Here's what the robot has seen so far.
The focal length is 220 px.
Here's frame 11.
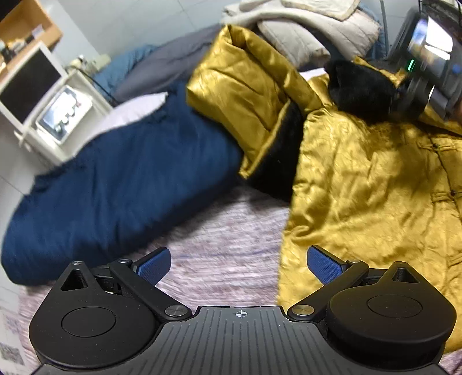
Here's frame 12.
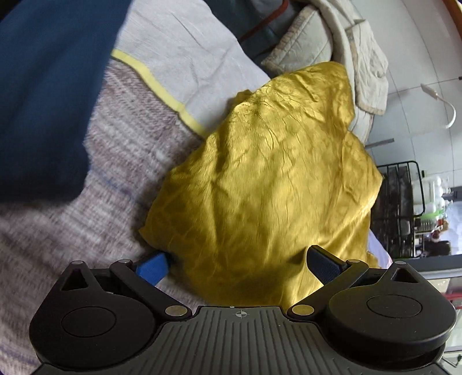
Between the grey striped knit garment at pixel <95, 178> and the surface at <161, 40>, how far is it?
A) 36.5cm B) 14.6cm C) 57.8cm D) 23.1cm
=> B
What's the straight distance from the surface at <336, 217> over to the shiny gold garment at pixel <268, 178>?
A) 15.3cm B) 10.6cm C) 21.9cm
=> B
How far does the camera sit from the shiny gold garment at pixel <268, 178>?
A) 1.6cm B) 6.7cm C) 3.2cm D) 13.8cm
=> D
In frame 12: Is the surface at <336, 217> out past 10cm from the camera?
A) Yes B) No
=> A
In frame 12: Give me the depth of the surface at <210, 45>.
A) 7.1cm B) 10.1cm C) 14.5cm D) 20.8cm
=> D
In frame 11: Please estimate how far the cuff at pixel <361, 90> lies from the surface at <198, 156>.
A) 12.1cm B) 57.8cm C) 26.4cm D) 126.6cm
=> C
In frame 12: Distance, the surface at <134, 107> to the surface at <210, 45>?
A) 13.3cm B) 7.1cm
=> A
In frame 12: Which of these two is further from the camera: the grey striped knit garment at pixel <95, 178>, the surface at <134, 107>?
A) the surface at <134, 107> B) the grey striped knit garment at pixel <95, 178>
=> A
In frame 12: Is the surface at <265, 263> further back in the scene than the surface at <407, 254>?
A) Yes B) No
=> B
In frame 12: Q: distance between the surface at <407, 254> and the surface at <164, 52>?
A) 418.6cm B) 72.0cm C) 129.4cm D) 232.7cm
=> C
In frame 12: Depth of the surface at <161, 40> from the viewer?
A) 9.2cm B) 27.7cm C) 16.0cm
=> C
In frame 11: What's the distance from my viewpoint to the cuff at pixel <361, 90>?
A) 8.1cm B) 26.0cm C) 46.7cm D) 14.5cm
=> B
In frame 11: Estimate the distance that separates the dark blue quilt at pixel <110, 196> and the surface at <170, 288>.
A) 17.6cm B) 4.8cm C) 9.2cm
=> A
